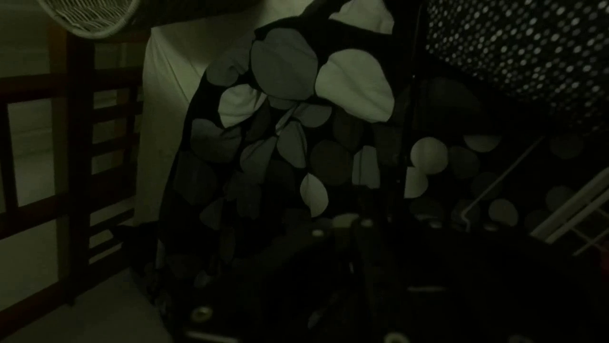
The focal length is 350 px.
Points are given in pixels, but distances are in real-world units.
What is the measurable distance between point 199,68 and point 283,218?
0.339m

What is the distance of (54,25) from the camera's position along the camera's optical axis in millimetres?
651

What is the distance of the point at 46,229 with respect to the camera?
985mm

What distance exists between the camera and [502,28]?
28.2 centimetres

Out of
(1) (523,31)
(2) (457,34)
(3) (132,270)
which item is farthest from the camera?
(3) (132,270)

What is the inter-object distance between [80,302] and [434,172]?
3.756 ft

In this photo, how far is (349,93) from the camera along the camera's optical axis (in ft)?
1.504

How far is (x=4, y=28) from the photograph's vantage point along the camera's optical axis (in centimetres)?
116.4

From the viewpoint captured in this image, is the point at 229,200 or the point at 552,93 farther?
the point at 229,200

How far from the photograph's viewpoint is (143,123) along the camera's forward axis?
0.873 meters

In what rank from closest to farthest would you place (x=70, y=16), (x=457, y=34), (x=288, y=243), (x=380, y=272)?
(x=380, y=272) → (x=288, y=243) → (x=457, y=34) → (x=70, y=16)

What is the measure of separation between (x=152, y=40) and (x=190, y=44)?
0.126 m

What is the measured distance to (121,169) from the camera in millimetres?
962

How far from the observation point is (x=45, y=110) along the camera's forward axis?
1425mm

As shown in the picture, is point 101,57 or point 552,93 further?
point 101,57

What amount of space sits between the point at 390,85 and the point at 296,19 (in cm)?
17.1

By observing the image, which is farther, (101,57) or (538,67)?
(101,57)

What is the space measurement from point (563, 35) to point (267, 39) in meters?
0.355

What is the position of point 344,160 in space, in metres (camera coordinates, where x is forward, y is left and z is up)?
(0.587, -0.063, 0.020)

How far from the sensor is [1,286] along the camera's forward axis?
0.955 m

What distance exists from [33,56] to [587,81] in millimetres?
1611

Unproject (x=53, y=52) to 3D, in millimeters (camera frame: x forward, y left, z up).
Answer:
(689, 500, 237)

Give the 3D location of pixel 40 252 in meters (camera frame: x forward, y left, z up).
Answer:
(1.010, 0.770, -0.230)
